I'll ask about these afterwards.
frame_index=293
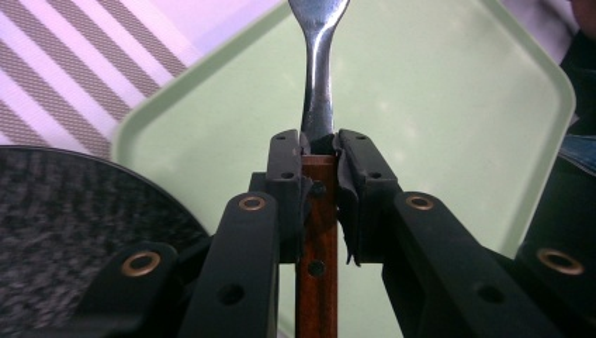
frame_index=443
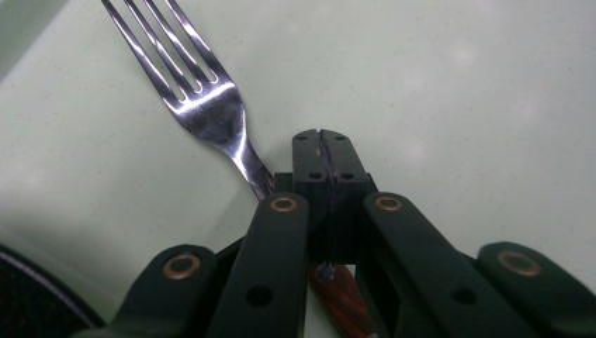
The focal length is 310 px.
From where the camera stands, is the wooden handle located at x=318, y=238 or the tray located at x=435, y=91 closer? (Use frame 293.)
wooden handle
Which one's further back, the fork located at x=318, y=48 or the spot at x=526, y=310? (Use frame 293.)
fork located at x=318, y=48
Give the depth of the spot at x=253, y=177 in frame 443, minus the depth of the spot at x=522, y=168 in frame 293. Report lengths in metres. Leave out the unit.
-0.175
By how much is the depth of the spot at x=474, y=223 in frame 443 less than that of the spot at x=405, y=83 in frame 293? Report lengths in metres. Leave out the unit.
0.147
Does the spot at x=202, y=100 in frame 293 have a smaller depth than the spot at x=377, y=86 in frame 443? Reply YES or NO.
NO
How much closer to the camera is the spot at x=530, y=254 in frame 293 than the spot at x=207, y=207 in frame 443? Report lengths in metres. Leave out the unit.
0.045
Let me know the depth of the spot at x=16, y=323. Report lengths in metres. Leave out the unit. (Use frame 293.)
0.133
